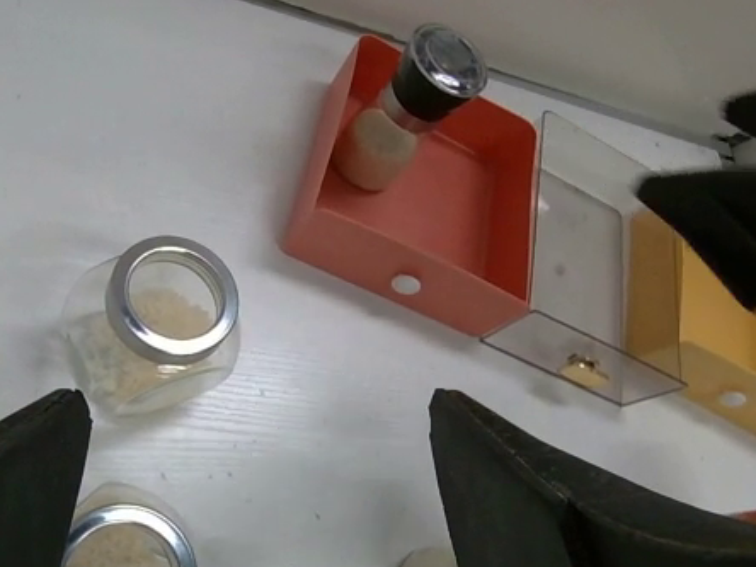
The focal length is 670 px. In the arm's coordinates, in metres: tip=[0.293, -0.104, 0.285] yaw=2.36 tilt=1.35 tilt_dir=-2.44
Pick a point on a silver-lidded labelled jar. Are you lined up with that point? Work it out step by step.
Silver-lidded labelled jar: pixel (152, 315)
Spot straight below the gripper: (124, 519)
Error right in the image ≈ 0.005 m
Error up in the image ≈ 0.103 m
Image right, in the arm's axes = (cos(yaw), sin(yaw)) = (cos(2.36), sin(2.36)) = (-0.710, 0.704)
Image up, in the arm's axes = (-sin(yaw), cos(yaw)) = (-0.704, -0.710)
Move = error right · image right + error up · image up = 0.005 · (-0.710, 0.704) + 0.103 · (-0.704, -0.710) = (-0.076, -0.070) m
Target = tip + move = (0.293, -0.104) + (-0.076, -0.070) = (0.217, -0.174) m
Distance to move = √((-0.076)² + (-0.070)²) = 0.103 m
Lined up (within 0.02 m)? 0.103 ≥ 0.02, so no
